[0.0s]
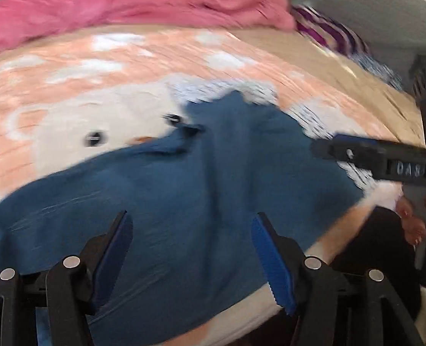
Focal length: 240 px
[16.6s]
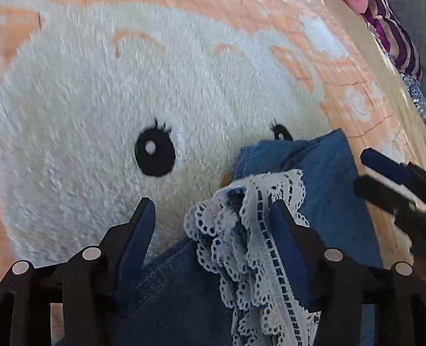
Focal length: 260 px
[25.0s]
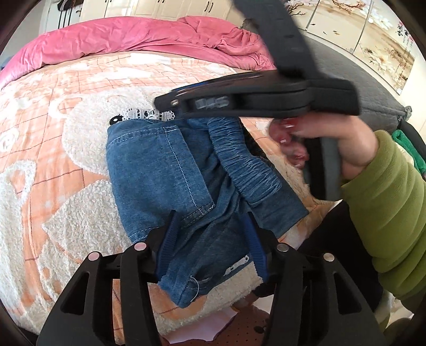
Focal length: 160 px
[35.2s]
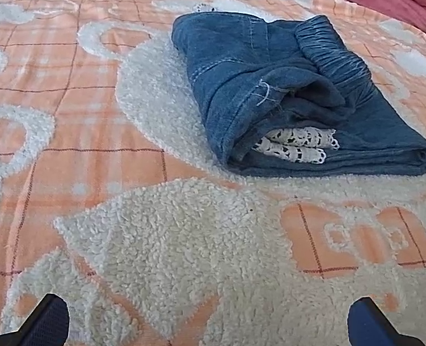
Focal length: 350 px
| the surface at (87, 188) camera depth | 179 millimeters |
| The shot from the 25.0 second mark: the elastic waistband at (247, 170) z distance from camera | 146 millimeters |
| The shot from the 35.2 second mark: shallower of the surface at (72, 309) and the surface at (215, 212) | the surface at (72, 309) |
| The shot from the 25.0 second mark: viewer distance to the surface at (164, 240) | 83 millimeters |
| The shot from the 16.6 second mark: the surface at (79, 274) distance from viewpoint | 66 millimeters |
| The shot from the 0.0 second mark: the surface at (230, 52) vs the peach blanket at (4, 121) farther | the surface at (230, 52) |
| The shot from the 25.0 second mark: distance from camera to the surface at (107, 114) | 210 millimeters |
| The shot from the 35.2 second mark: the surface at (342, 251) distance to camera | 179 millimeters |
